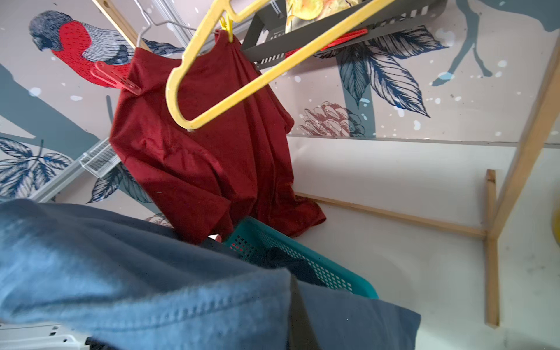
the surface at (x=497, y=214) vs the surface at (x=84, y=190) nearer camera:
the surface at (x=497, y=214)
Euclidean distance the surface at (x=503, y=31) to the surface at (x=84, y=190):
43.8 in
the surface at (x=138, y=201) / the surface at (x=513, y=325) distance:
38.9 in
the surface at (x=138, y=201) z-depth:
29.1 in
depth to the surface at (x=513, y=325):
11.1 in
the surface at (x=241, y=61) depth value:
19.9 in
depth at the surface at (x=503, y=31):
14.3 in
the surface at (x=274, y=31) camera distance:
20.7 in
